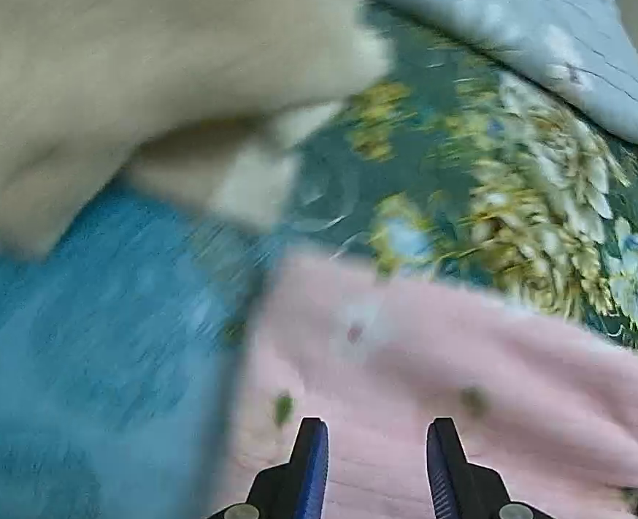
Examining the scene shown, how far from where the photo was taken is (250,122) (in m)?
0.361

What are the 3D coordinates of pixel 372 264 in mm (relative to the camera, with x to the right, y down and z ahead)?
(49, 4, 408)

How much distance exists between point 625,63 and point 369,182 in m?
0.774

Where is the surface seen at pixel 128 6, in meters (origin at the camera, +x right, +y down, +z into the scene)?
(-0.140, -0.184, 0.266)

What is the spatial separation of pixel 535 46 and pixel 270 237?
505mm

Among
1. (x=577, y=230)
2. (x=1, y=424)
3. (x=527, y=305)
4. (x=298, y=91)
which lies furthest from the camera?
(x=577, y=230)

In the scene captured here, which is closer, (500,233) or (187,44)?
(187,44)

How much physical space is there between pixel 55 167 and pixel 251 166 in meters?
0.160

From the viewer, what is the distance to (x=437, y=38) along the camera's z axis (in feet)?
1.771

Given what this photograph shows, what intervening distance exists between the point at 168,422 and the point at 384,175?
0.301 meters

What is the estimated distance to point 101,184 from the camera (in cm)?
29.1

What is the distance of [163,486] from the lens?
283 millimetres

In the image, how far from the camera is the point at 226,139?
355mm

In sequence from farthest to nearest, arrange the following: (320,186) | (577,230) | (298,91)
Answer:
(577,230)
(320,186)
(298,91)

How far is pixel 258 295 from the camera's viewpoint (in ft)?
1.170

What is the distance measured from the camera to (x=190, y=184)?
0.347 meters

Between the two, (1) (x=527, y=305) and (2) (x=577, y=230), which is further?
(2) (x=577, y=230)

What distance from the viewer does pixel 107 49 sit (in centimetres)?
26.4

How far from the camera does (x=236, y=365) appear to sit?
333 millimetres

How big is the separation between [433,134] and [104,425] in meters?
0.433

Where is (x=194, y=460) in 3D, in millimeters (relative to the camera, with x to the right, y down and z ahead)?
(-95, 144, 298)

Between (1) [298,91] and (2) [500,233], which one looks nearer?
(1) [298,91]

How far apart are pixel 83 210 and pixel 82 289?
0.201ft
